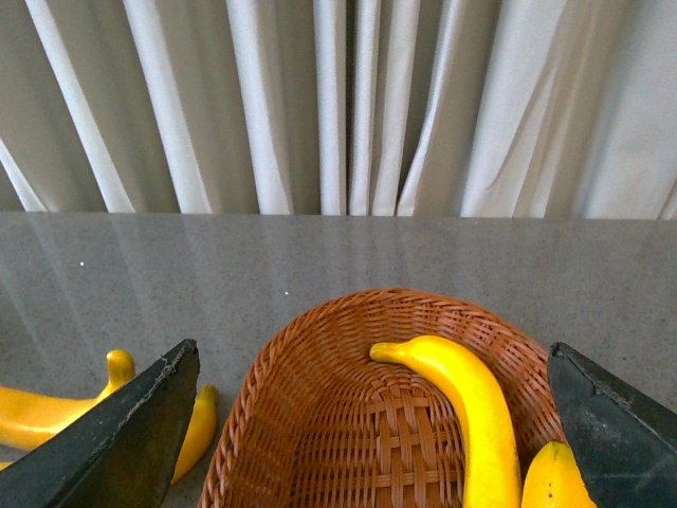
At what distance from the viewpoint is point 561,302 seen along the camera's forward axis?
47.9cm

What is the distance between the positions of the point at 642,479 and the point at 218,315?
17.28 inches

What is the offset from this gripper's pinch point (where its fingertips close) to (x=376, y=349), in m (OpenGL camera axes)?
(0.026, -0.059, -0.277)

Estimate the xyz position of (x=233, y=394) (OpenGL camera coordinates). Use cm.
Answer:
(-9.4, -12.2, -37.7)

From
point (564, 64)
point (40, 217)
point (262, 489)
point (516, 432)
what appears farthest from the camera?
point (40, 217)

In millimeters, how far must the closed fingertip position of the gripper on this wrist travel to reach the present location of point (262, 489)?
221

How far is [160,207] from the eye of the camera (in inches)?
28.51

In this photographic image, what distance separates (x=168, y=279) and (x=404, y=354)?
12.64 inches

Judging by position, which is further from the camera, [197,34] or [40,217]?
[40,217]

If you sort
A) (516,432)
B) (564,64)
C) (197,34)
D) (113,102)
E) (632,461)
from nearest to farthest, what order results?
(632,461) < (516,432) < (564,64) < (197,34) < (113,102)

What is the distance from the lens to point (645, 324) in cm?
44.5

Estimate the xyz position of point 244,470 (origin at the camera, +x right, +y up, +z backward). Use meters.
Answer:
(-0.059, -0.132, -0.262)

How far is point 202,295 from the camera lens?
0.500m

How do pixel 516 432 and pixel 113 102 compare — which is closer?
pixel 516 432

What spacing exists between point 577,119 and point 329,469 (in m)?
0.543

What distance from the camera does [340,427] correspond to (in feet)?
1.080

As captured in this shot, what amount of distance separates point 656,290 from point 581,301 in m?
0.099

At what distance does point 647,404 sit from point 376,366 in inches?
12.39

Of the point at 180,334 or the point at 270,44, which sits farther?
the point at 270,44

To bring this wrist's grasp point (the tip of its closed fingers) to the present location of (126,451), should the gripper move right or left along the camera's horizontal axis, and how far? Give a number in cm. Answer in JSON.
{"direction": "left", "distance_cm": 4.4}

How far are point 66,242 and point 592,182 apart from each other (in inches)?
30.65

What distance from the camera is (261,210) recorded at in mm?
681

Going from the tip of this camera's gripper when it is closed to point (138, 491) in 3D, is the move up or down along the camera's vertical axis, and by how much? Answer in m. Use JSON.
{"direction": "down", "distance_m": 0.019}

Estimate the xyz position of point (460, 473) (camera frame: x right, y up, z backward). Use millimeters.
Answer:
(86, -151, -295)

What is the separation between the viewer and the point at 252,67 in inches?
21.29

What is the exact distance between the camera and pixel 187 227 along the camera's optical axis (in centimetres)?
64.6

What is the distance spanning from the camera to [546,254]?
563 mm
